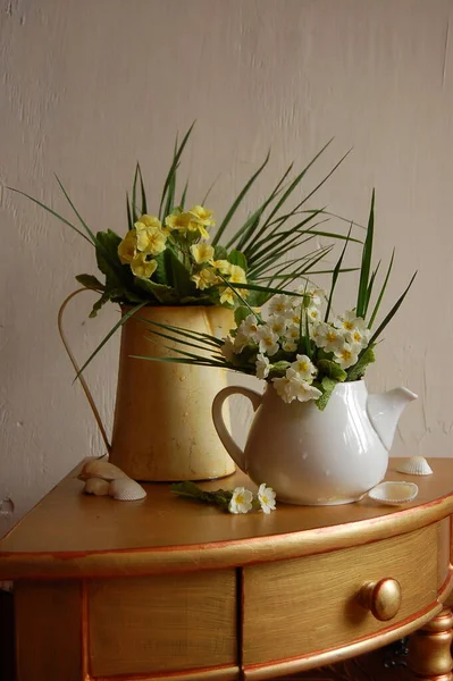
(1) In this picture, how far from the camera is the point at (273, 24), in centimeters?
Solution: 143.3cm.
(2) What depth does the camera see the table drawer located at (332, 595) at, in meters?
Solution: 1.052m.
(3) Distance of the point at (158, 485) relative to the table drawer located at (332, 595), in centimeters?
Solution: 22.9cm.
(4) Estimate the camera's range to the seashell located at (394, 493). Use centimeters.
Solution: 113.1cm.
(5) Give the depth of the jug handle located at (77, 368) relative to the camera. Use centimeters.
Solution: 133.4cm.
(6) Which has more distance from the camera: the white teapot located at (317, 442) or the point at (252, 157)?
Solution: The point at (252, 157).
